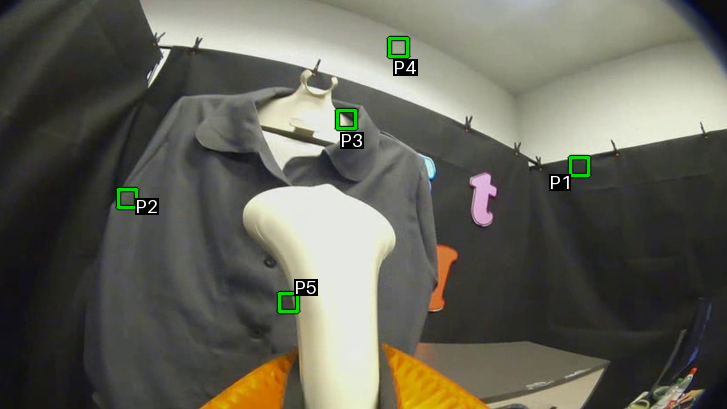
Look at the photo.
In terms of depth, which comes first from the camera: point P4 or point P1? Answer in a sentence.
Point P1 is closer.
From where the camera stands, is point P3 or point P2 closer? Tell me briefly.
Closer: point P2
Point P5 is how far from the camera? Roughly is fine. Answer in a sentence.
I'd estimate 13 in.
